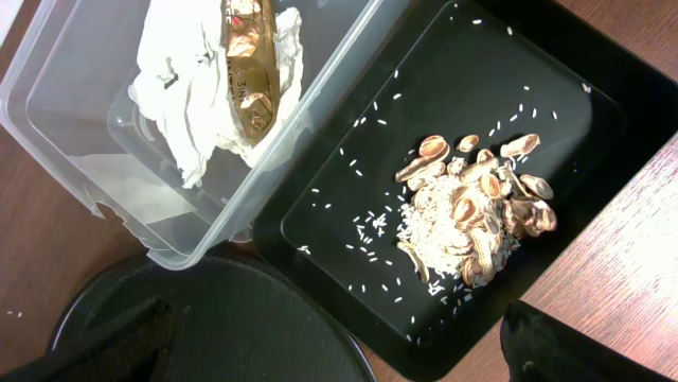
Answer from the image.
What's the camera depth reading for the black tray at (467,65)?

27.1 centimetres.

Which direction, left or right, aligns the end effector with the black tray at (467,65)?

Right.

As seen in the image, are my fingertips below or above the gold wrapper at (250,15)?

Below.

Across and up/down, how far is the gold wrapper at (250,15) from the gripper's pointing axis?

Left by 7.0 centimetres, up by 8.5 centimetres.

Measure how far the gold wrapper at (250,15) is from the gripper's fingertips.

25.8 centimetres.

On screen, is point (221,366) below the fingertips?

Yes.

